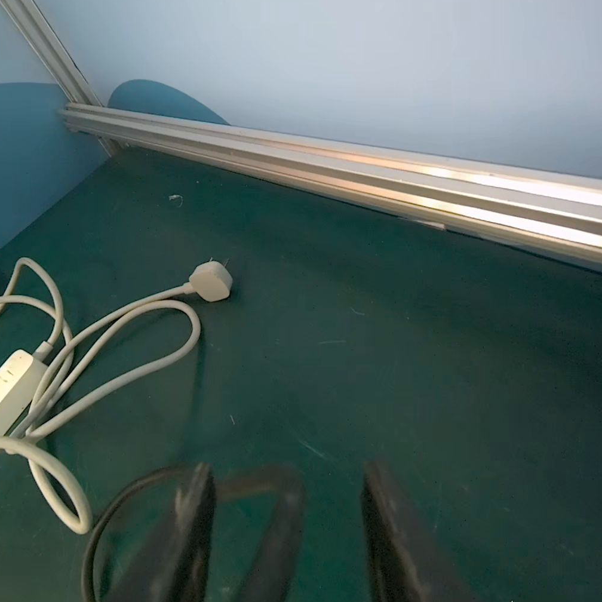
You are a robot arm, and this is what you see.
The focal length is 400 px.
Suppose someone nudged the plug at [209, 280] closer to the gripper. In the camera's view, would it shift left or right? right
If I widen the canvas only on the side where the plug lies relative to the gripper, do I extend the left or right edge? left
